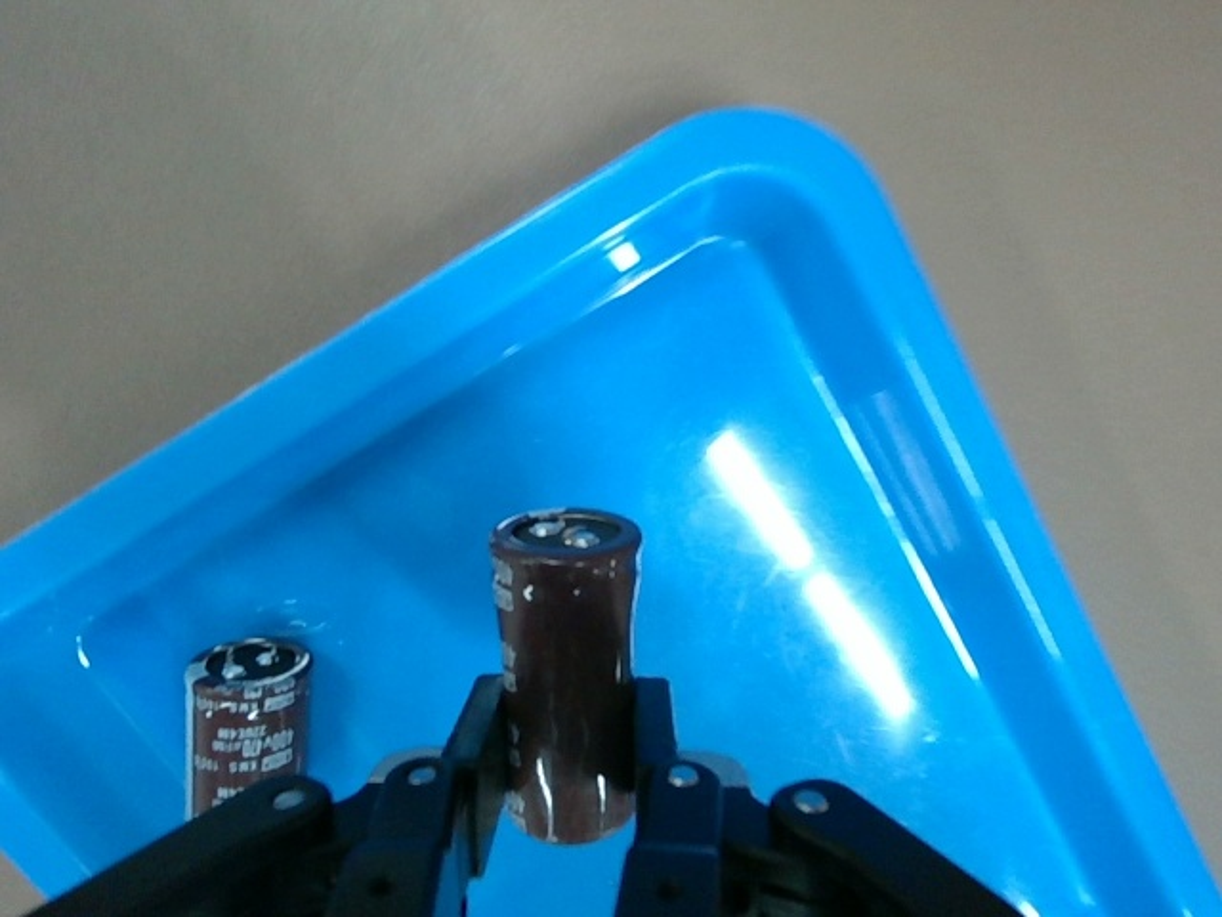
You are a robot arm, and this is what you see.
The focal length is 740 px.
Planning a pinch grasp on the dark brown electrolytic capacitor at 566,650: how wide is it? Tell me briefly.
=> Something like 2.5 centimeters.
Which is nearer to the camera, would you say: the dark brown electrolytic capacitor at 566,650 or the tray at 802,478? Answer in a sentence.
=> The dark brown electrolytic capacitor is the nearer one.
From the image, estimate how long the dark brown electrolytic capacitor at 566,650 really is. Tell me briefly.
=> 6.6 centimeters or so.
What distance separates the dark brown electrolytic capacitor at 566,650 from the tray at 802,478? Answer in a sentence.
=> That's roughly 9.5 centimeters.
